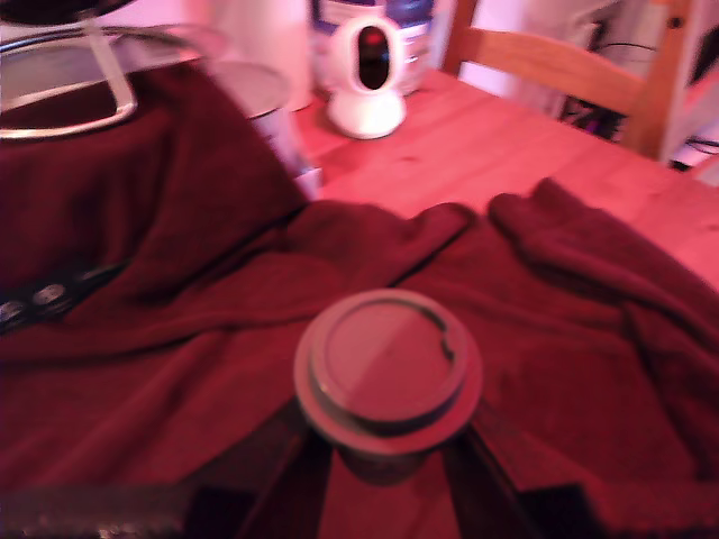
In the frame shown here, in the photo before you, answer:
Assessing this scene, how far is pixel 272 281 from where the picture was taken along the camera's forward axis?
1.280 feet

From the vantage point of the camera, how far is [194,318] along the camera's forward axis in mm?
355

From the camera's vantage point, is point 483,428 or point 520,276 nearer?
point 483,428

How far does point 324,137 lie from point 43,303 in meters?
0.334

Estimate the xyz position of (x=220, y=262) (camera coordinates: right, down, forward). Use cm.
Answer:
(-10.5, -0.9, 37.7)

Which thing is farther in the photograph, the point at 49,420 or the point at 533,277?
the point at 533,277

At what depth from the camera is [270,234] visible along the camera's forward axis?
390mm

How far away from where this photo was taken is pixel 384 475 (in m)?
0.108

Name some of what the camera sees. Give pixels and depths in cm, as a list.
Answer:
- tabletop [539, 147]: 56.8 cm
- coffee capsule [388, 372]: 9.4 cm

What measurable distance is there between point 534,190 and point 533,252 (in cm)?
8.5

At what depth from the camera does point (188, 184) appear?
34.1 centimetres

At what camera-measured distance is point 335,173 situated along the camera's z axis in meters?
0.522

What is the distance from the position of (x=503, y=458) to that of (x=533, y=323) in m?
0.307

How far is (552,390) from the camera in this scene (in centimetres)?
33.8

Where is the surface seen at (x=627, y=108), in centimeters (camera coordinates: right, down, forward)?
(34.7, -21.7, 66.8)

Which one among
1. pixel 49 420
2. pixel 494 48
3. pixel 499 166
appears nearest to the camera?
pixel 49 420

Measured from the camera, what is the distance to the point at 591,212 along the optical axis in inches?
17.16

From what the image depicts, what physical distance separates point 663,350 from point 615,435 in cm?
7.2
